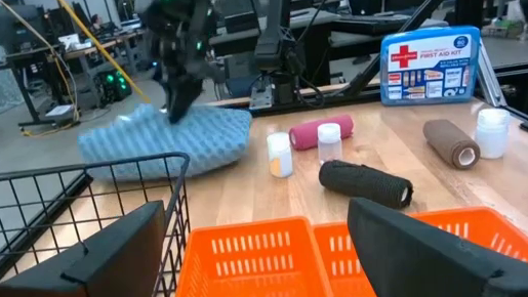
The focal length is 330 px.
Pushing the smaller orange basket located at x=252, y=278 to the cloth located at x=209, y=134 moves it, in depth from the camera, farther
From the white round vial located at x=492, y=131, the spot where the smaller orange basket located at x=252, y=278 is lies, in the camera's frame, 31.2 centimeters left, 14.9 centimeters down and 9.4 centimeters back.
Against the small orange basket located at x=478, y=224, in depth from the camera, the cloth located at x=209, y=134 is farther.
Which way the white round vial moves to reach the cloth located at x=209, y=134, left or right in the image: left.
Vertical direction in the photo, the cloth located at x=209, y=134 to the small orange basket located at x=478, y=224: down.
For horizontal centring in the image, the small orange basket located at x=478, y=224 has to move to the left.
